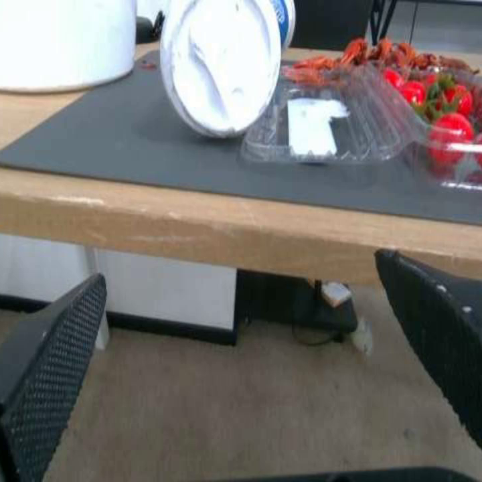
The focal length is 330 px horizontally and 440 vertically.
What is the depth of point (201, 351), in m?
1.076
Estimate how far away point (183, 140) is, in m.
0.257
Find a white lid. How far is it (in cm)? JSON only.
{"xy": [221, 44], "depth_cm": 22.2}
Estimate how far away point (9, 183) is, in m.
0.203
